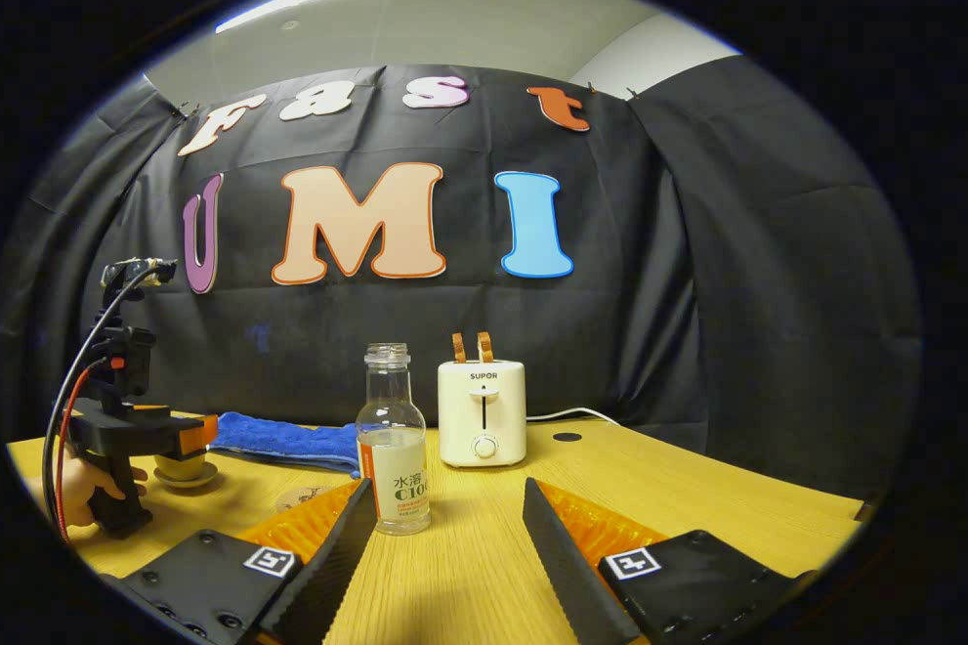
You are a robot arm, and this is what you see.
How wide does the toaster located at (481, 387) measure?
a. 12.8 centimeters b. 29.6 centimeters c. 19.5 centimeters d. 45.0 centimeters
a
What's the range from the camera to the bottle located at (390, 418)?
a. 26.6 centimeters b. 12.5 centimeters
a
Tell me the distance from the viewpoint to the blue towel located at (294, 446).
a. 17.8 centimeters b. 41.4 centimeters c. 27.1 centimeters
b
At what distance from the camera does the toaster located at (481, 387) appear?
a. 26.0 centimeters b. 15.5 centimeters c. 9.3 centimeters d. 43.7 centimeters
d
